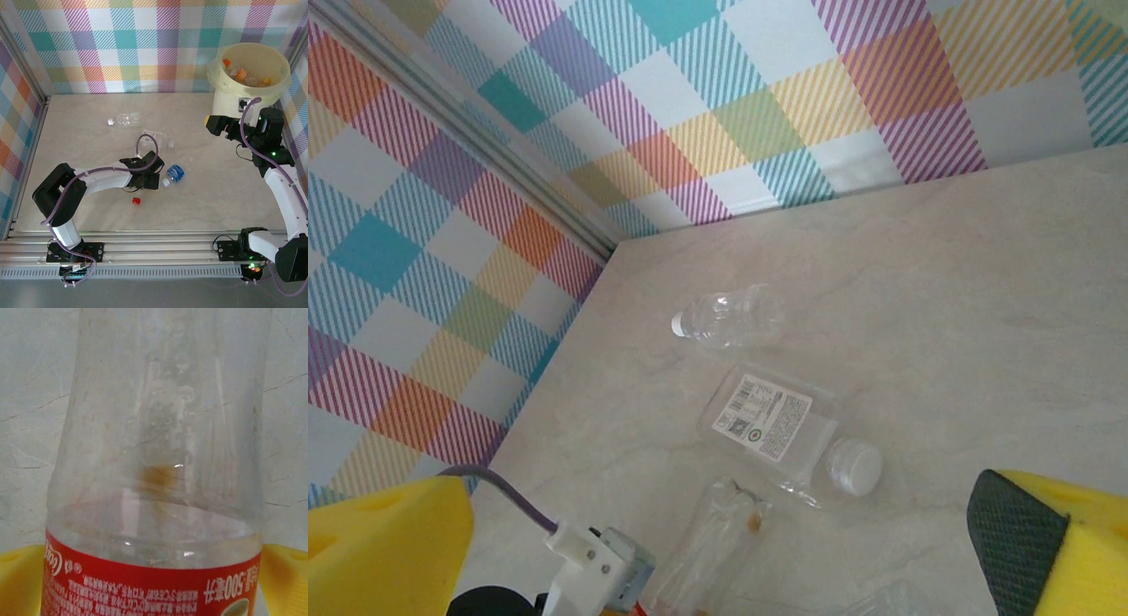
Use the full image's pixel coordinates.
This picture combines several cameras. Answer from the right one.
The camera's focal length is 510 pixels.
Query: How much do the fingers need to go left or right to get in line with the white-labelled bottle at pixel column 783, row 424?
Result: right: 0.055 m
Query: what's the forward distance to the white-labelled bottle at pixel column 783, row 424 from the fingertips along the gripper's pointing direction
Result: 0.262 m
